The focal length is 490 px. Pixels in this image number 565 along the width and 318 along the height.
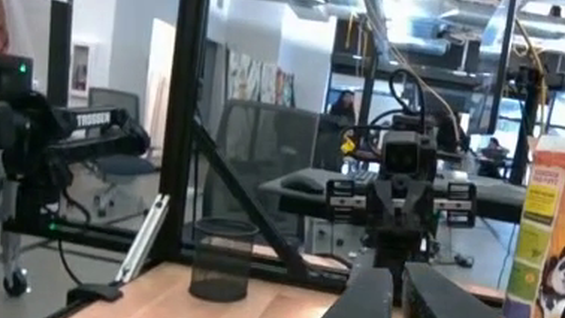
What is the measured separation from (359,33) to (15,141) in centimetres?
473.4

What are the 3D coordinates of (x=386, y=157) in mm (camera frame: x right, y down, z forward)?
(130, -2, 593)

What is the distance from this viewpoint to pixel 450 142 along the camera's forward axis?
63.5 cm

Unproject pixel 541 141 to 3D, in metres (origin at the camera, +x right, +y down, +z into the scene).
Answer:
(0.323, -0.024, 0.565)

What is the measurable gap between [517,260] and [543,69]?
1.03 metres

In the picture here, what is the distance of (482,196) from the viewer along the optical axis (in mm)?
1149

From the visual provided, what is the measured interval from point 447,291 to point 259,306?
61.6 centimetres

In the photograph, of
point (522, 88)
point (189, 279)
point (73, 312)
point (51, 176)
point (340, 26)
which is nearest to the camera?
point (73, 312)

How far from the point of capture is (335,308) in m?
0.08

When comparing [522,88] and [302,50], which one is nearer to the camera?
[522,88]

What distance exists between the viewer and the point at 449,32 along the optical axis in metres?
5.07

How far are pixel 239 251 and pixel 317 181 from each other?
690 mm

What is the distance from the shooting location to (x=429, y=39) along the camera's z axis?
5103mm

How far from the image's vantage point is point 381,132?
2.091 ft

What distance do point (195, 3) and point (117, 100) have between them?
4.06 metres

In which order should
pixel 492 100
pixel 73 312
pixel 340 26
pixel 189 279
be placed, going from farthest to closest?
pixel 340 26, pixel 492 100, pixel 189 279, pixel 73 312

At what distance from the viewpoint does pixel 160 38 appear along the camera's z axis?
17.033 ft

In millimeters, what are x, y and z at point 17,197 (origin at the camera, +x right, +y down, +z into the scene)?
(-435, 67, 869)

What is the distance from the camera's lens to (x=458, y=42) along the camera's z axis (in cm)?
506.4

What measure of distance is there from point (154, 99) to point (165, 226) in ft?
14.31

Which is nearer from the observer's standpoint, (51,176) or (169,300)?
(169,300)

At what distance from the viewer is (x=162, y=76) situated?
203.00 inches
